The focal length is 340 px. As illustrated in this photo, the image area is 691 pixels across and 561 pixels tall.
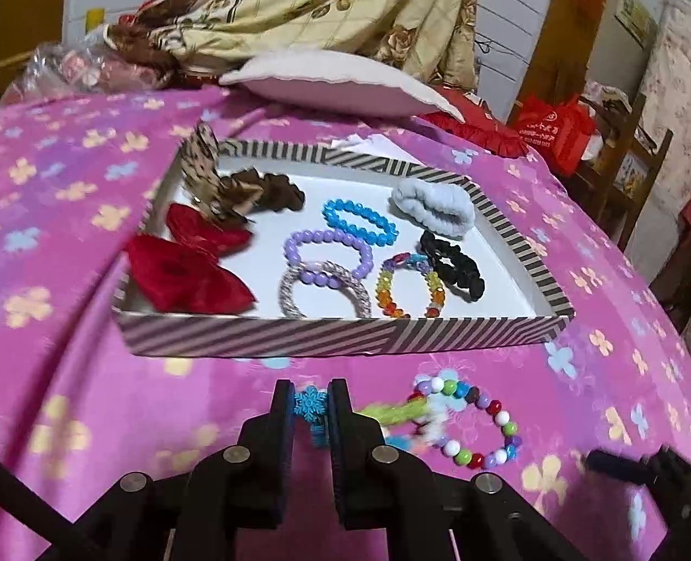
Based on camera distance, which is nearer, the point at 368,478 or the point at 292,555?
the point at 368,478

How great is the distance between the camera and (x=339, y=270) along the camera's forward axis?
0.737ft

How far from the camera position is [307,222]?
288 mm

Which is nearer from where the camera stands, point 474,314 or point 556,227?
point 474,314

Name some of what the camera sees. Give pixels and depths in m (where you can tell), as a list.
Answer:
- bedspread (39, 374): 0.114 m
- striped tray (340, 335): 0.177 m
- bead bracelet (470, 426)
- flower bracelet (312, 408)

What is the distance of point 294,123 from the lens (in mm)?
496

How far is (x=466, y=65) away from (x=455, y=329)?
3.608ft

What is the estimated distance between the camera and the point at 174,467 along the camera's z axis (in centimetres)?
12.3

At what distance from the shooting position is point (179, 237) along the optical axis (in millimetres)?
209

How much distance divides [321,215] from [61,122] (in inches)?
20.70

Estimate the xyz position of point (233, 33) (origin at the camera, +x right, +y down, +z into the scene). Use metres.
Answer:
(-0.286, -0.694, 0.705)

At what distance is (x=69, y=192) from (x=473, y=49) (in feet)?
3.873

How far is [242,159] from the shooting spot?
317 mm

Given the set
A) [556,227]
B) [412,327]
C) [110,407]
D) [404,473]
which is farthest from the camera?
[556,227]

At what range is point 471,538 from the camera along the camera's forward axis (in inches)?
2.15

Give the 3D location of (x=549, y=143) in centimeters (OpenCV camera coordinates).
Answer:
(78.4, -52.6, 103.1)

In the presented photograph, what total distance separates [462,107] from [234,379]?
31.98 inches

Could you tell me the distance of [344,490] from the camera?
6.7 centimetres
